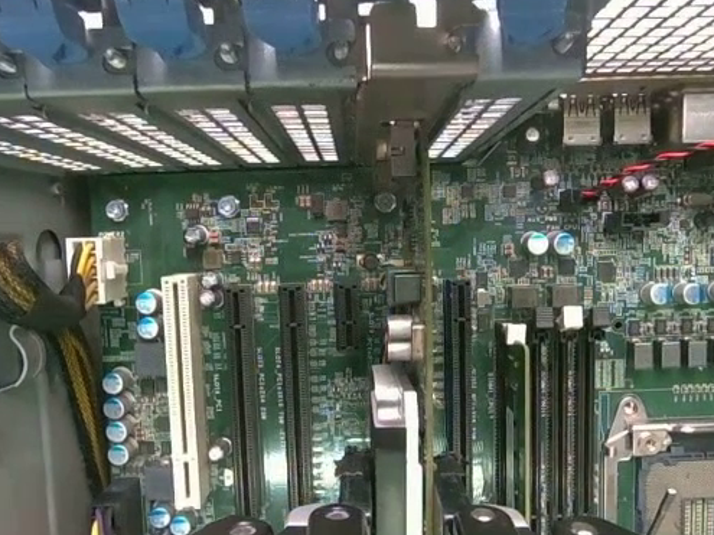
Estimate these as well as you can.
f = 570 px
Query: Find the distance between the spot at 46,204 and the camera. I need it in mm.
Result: That's 198 mm.
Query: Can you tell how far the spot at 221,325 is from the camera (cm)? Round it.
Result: The depth is 22 cm.
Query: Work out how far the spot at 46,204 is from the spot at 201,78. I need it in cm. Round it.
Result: The distance is about 12 cm.
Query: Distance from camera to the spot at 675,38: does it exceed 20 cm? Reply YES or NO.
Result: NO
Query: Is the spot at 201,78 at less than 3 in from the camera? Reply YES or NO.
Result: NO
